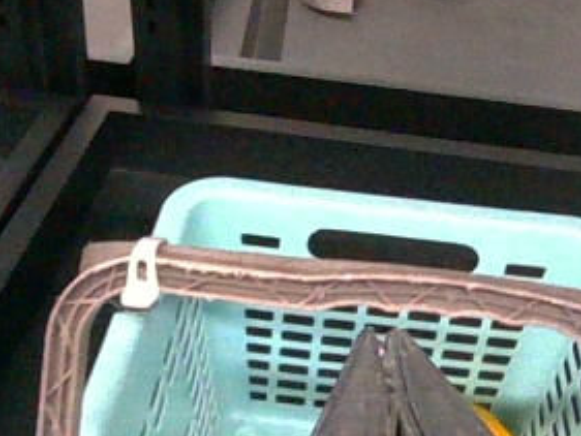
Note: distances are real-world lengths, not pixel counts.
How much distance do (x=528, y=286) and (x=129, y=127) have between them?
0.604m

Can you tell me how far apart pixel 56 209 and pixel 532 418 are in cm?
42.0

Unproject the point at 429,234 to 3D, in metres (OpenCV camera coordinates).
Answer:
(0.085, 0.008, 0.527)

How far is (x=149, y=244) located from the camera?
0.307m

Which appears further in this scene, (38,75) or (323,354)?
(38,75)

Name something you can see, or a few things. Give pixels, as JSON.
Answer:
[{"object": "mango", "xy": [499, 428]}]

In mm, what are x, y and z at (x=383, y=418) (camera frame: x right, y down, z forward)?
(9, 19, 84)

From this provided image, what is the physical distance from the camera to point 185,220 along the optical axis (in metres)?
0.512

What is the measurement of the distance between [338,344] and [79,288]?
0.296 m

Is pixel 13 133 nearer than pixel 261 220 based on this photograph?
No

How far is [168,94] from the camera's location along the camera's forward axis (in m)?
0.843

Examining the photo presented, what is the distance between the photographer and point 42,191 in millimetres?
729

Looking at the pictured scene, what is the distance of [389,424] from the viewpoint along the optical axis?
8.3 centimetres

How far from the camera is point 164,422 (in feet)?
1.504

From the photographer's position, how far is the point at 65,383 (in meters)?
0.315

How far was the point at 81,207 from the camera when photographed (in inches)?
30.88

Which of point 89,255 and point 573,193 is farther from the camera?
point 573,193

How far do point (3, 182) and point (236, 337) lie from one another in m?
0.284
